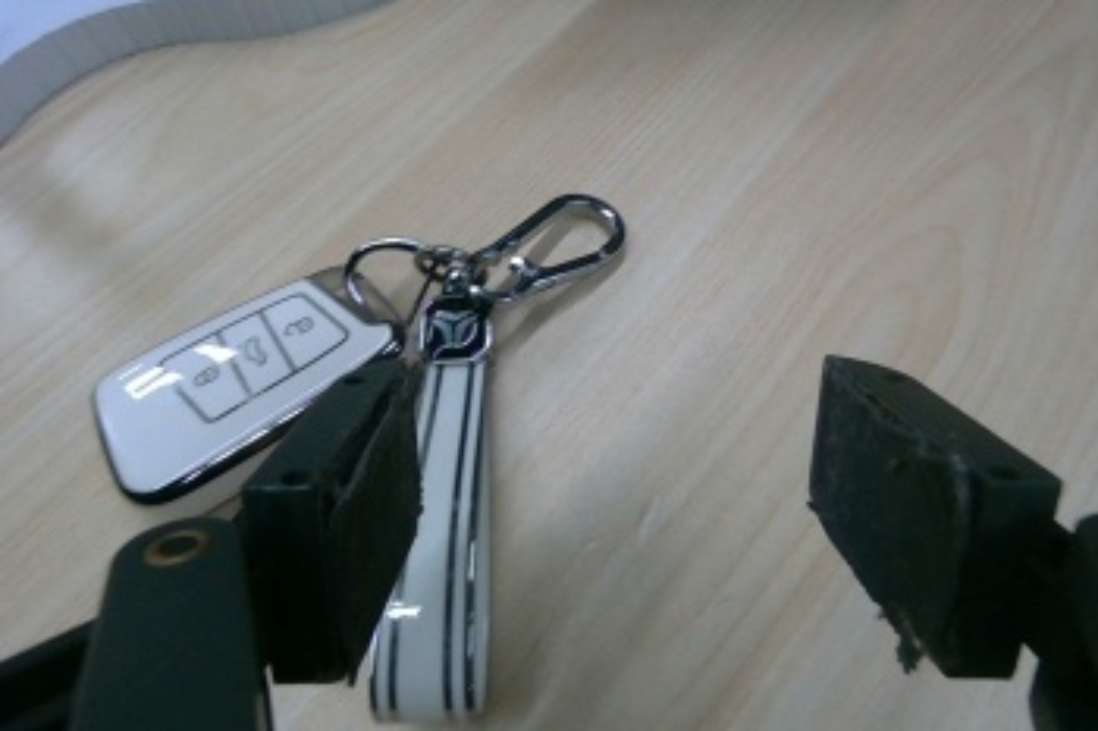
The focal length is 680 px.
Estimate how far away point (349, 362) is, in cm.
14.1
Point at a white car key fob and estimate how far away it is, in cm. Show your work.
Location: (202, 400)
Edges: (112, 467), (376, 321)
Size in pixels = sqrt((376 - 112)**2 + (467 - 321)**2) = 302 px
Actual size ~ 6.0 cm
Distance = focal length * actual size / size in pixels = 680 * 6.0 / 302 = 13.5 cm
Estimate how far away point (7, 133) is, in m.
0.21
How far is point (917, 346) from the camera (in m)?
0.15
